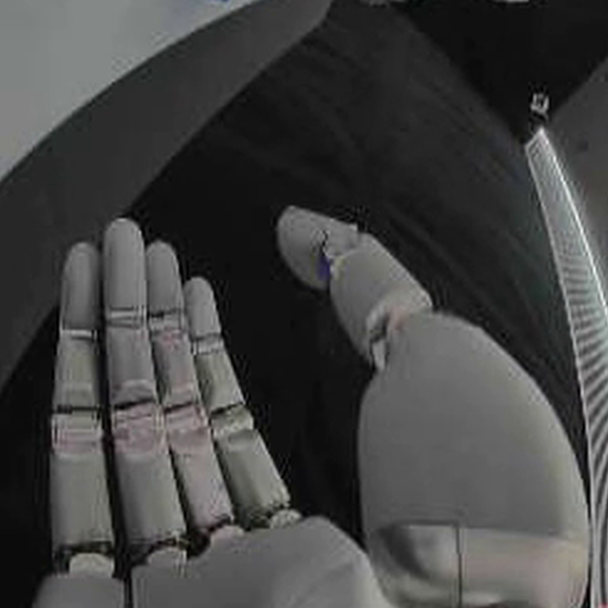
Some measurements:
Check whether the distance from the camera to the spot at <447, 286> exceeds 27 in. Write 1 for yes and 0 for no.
1
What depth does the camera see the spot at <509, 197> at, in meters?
That's 1.787 m.
